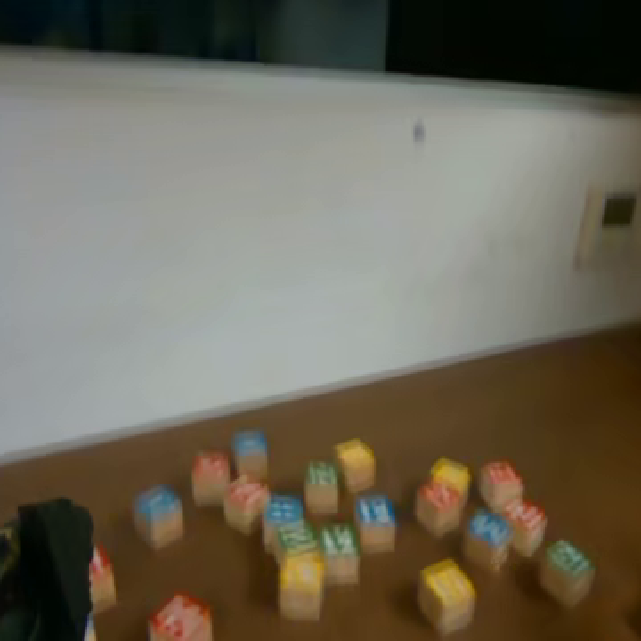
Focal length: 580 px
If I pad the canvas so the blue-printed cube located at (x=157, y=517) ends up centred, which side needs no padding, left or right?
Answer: right
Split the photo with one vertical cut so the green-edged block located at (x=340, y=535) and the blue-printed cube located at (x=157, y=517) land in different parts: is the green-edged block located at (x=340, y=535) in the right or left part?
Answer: right
